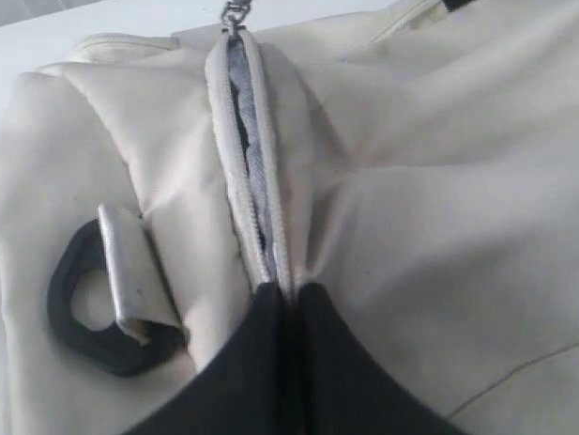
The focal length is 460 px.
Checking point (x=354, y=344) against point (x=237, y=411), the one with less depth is point (x=237, y=411).
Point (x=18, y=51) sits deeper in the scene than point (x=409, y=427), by 34.2 centimetres.
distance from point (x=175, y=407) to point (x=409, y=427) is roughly 3.2 centimetres
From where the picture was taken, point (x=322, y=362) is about 8.2 centimetres away.
